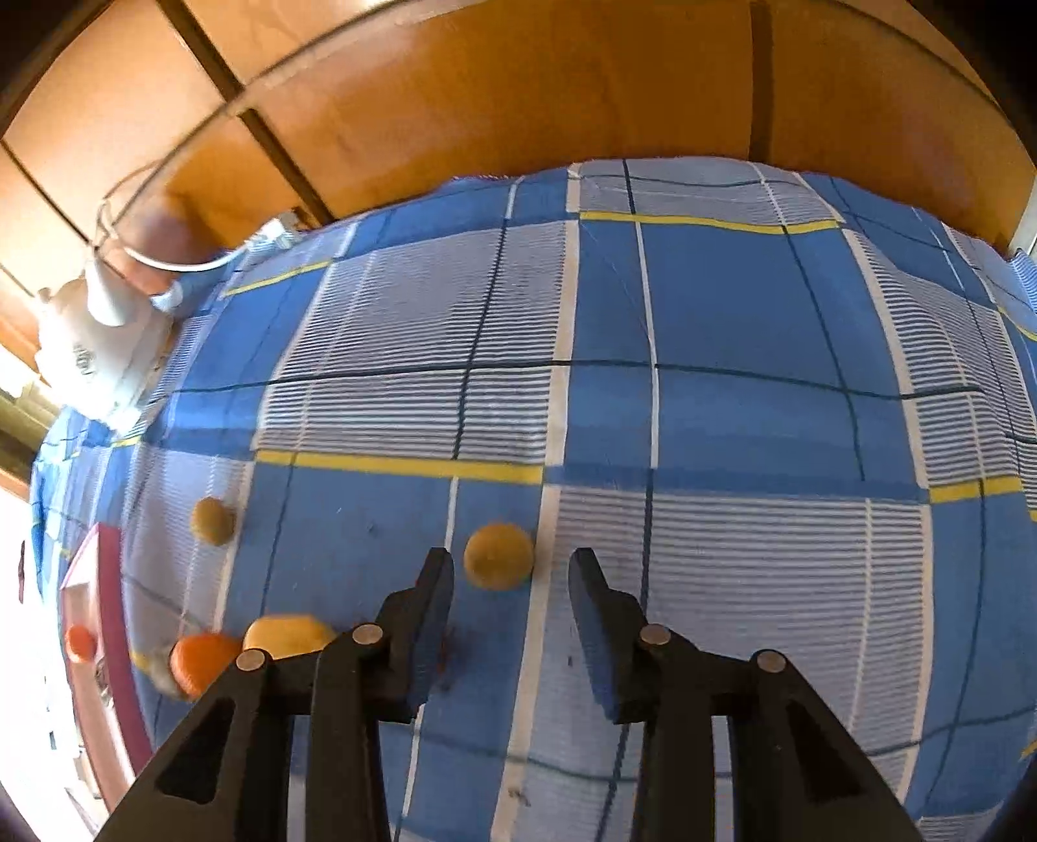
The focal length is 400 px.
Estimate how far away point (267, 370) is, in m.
0.22
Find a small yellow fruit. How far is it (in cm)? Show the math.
Pixel: (498, 554)
Edges: (463, 557), (533, 557)
Size in the image = 533 - 463 = 70 px
Physical size: about 2.4 cm
Depth = focal length * physical size / size in the image = 400 * 2.4 / 70 = 13.7 cm
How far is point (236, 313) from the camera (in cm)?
26.9
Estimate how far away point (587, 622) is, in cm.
9.5
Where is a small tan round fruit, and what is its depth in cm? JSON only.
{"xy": [210, 519], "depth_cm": 17.1}
